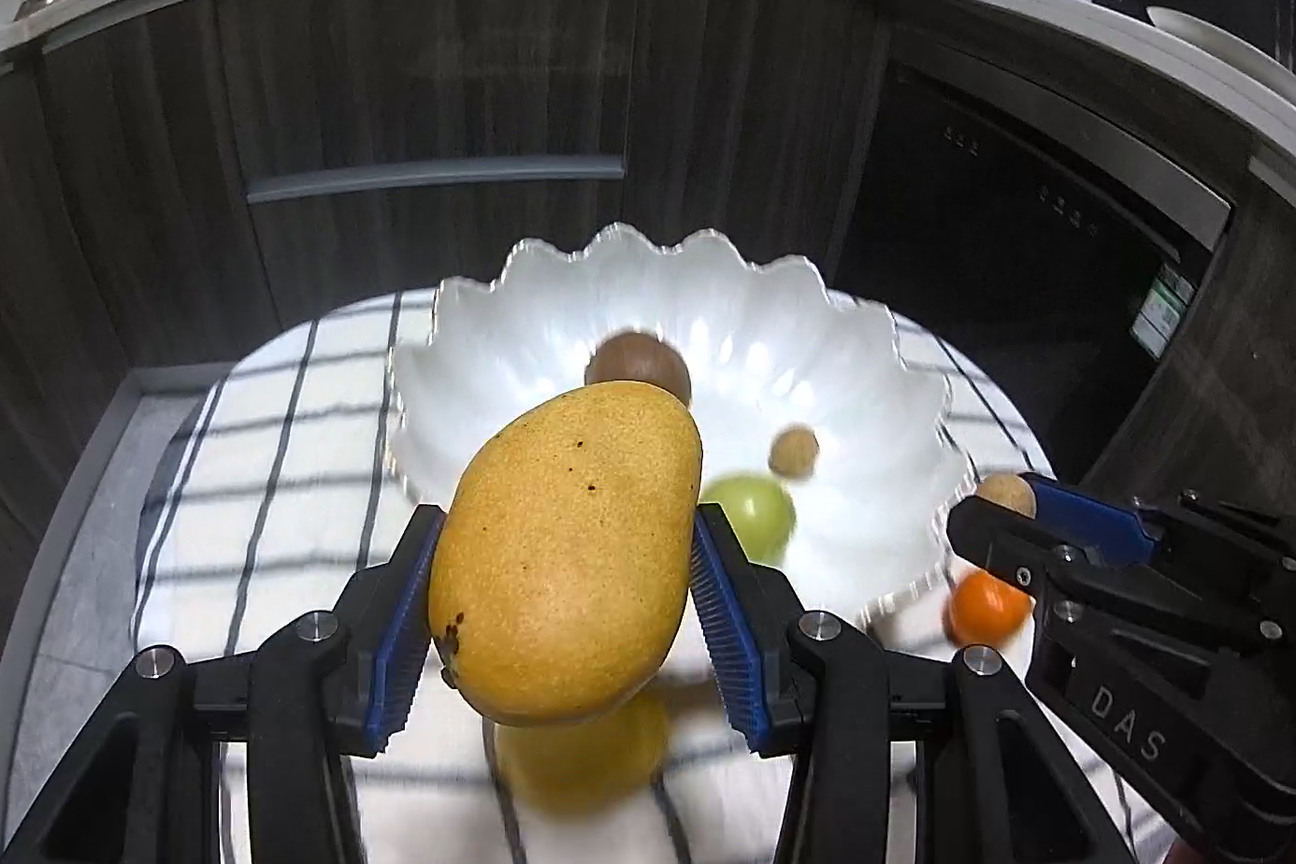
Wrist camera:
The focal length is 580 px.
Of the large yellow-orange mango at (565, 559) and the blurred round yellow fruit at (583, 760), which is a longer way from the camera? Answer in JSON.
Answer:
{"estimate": "blurred round yellow fruit"}
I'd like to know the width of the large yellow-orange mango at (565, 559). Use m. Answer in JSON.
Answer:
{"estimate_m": 0.045}
